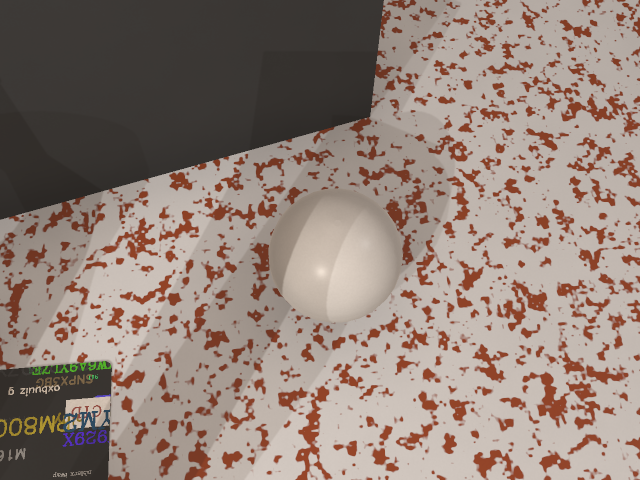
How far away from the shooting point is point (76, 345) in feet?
1.100

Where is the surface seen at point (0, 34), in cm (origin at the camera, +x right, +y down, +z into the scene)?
(-11.3, -7.3, 27.0)

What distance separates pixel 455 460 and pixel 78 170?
210 millimetres

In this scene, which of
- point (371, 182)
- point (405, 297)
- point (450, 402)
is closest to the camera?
point (450, 402)

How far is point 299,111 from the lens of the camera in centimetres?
36.9

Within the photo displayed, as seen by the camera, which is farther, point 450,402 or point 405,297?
point 405,297

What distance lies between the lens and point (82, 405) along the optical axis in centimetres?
32.2

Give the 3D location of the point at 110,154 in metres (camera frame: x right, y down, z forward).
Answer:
(-0.095, -0.039, 0.349)

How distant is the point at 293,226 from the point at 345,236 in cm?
2.2

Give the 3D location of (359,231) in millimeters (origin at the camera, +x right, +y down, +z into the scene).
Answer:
(15, -3, 300)

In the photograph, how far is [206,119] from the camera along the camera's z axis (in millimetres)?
351

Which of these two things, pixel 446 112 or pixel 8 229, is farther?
pixel 446 112

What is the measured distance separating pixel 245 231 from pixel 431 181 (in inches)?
3.72

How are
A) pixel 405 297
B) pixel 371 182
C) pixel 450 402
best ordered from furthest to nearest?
pixel 371 182 > pixel 405 297 > pixel 450 402

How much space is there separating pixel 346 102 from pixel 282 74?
1.82 inches

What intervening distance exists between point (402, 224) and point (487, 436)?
0.105m

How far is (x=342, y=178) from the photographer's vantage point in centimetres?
37.6

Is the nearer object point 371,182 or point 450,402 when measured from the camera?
point 450,402

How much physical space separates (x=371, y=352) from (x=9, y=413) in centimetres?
15.5

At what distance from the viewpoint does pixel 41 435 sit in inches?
12.45

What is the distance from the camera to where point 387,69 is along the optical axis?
40.8cm

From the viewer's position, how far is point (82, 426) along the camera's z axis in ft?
1.044

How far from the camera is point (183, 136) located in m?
0.356
